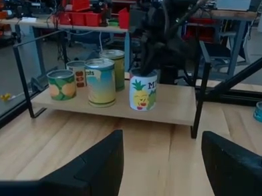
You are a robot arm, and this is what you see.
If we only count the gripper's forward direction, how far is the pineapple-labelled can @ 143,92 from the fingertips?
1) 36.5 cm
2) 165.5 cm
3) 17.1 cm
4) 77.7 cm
1
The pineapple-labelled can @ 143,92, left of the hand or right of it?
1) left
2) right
1
